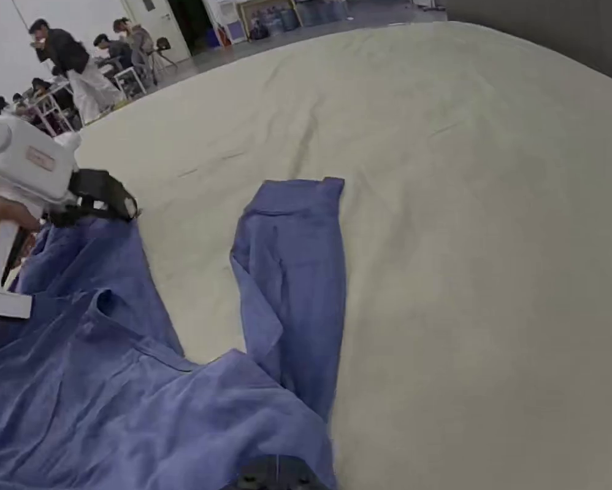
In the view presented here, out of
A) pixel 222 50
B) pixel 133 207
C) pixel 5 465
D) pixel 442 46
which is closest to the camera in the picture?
pixel 5 465

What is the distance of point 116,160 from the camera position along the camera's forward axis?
2.017ft

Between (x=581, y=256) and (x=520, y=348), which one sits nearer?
(x=520, y=348)

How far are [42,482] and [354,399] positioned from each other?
233 mm

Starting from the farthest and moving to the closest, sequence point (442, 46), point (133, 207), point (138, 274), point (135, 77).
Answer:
point (135, 77)
point (442, 46)
point (133, 207)
point (138, 274)

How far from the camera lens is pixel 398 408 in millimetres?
167

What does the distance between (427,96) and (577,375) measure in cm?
43.6

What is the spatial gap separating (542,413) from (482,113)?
1.272 ft

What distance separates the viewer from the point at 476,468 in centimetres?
13.3

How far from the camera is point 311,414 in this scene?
16.7 centimetres

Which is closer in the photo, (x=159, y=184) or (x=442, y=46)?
(x=159, y=184)

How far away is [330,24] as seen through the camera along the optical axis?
5394 millimetres

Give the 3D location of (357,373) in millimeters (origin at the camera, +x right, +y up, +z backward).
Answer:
(30, -72, -188)

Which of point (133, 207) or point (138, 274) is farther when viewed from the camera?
point (133, 207)

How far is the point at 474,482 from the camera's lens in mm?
128

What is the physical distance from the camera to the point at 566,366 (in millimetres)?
159

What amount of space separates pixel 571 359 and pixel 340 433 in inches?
5.71

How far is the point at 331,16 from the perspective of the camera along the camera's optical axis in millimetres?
5424

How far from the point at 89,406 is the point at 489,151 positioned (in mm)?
438

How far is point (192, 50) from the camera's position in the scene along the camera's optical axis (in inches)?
250.38

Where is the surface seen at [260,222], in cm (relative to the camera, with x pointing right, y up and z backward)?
(-4.0, 2.1, -31.1)

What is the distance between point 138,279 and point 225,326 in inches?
4.59

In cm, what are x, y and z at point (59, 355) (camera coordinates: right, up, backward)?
(-22.1, -9.0, -24.7)
